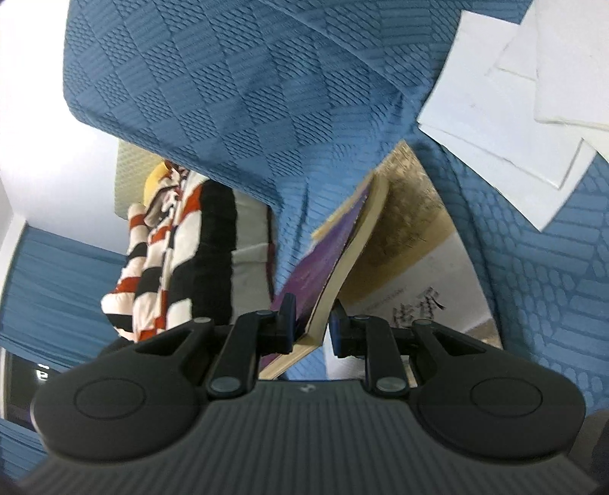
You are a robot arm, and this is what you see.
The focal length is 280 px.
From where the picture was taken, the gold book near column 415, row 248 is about 24 centimeters away.
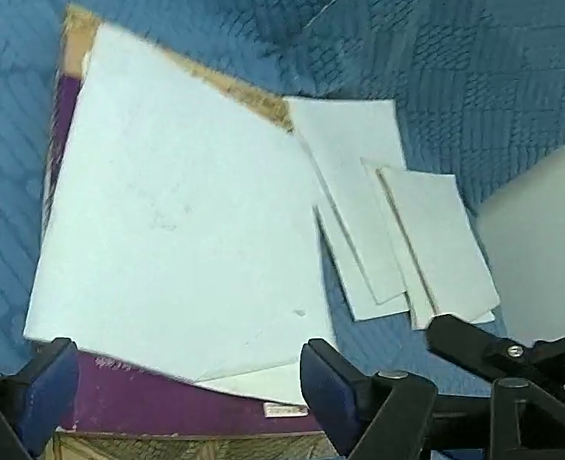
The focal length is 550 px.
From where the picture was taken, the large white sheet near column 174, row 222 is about 29 centimeters away.
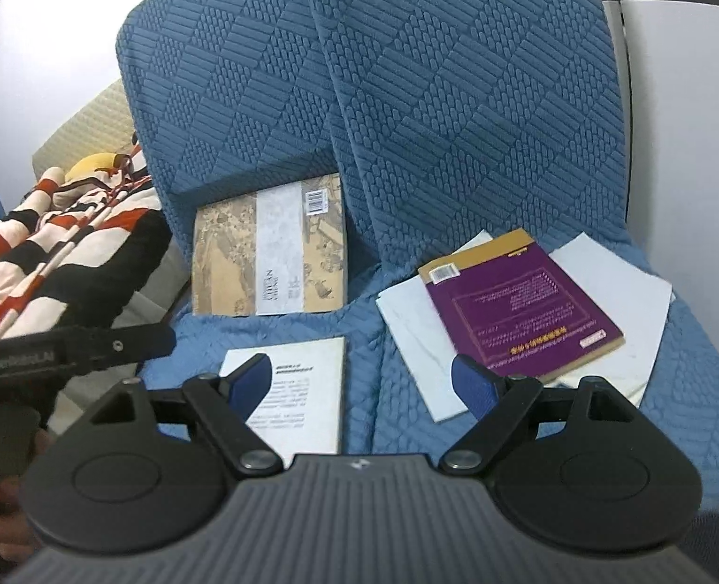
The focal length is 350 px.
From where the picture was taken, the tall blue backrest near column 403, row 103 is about 36 centimeters away.
